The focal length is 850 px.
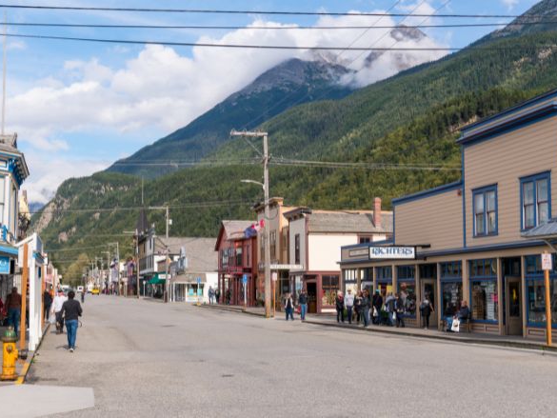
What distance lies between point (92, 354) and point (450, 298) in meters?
16.6

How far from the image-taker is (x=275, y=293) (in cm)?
6207

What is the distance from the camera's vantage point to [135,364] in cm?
2040

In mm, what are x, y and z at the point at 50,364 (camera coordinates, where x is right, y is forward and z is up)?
(-5569, 20825, -3800)

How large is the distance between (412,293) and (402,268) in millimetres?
1511

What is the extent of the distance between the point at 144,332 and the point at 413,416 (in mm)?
23158

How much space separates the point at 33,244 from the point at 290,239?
1456 inches

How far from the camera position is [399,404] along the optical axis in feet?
41.6

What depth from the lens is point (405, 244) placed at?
38819 mm

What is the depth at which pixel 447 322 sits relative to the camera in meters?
31.8

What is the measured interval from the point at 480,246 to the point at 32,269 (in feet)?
53.7

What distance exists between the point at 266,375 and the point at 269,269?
33.8 meters

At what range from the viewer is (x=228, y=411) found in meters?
12.2

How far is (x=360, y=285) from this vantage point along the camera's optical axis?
44.2 meters

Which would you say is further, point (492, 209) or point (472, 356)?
point (492, 209)

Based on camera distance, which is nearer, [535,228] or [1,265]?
[1,265]

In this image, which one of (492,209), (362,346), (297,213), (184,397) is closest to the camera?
(184,397)

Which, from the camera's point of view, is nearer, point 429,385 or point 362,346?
point 429,385

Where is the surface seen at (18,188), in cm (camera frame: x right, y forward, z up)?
(-1221, 4001, 98)

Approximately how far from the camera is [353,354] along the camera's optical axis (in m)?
22.2

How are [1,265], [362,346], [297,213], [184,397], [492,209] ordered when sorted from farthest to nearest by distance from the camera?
[297,213], [492,209], [362,346], [1,265], [184,397]

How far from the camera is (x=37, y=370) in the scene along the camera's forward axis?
19.2 metres

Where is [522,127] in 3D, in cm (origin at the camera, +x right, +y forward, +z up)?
(845, 2923, 284)
